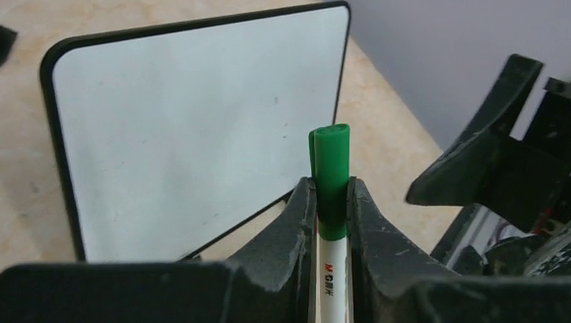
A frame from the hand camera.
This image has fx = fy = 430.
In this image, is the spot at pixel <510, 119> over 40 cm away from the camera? nope
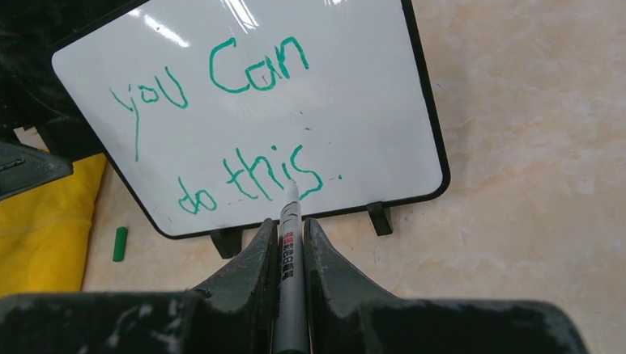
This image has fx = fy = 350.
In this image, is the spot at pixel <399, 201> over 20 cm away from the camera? yep
